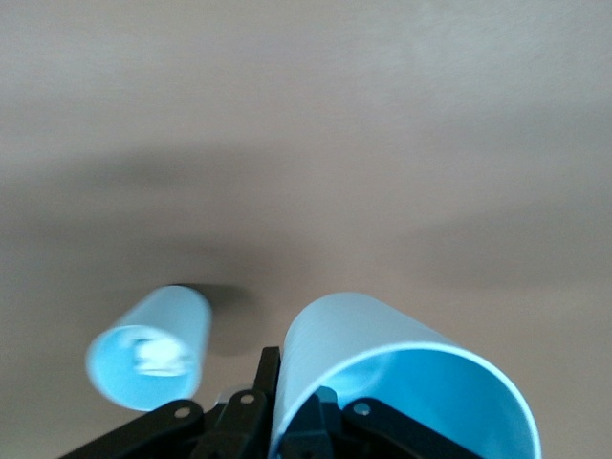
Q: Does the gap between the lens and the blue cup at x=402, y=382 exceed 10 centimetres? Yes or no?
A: Yes.
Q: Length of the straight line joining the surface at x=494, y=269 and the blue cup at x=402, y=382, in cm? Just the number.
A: 20.4
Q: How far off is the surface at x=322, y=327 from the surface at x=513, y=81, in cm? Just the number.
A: 26.0
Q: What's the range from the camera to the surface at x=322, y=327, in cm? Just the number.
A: 14.0
